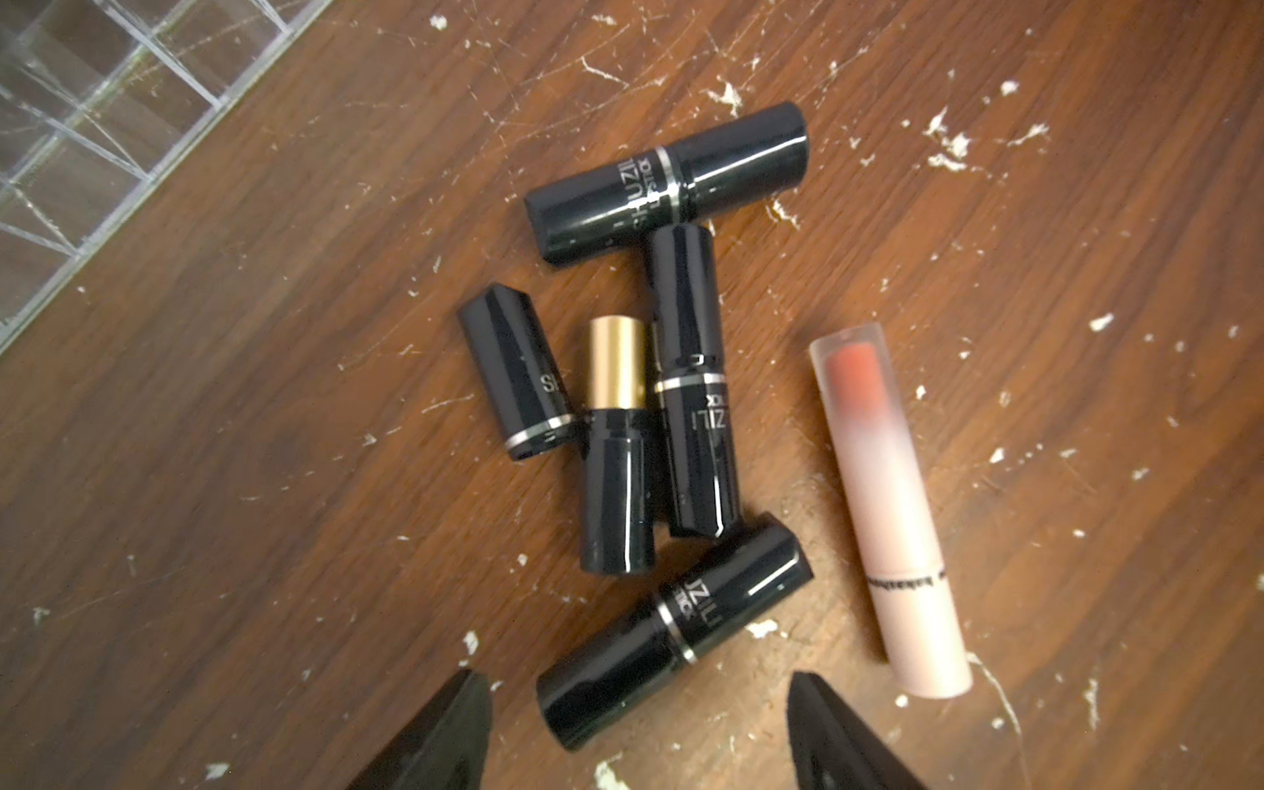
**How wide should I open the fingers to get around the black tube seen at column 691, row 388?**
0.8 inches

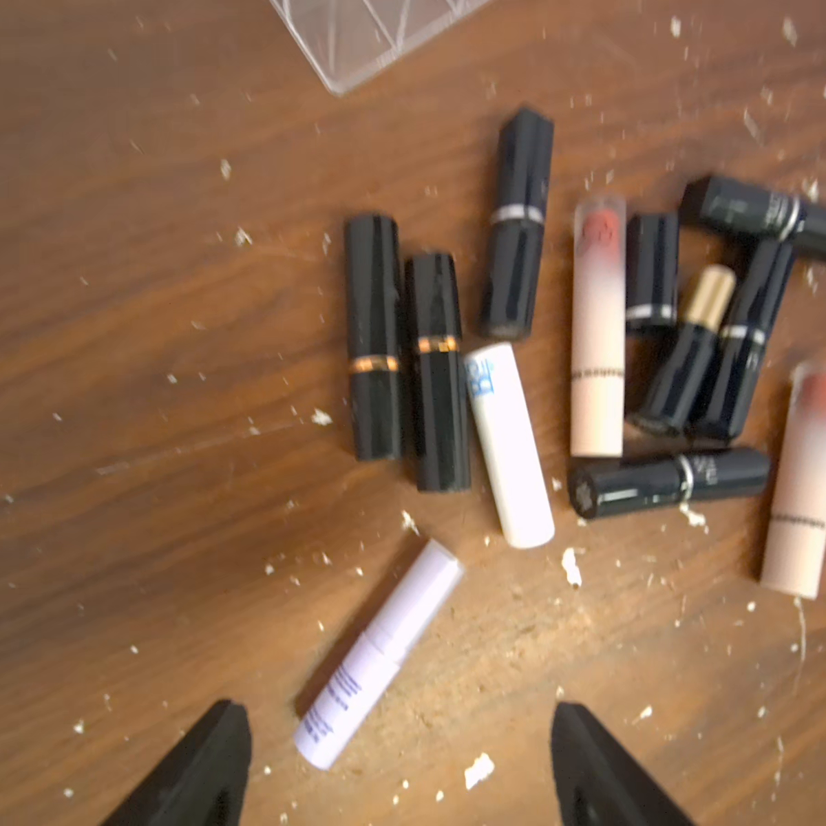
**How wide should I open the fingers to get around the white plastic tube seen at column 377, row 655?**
0.7 inches

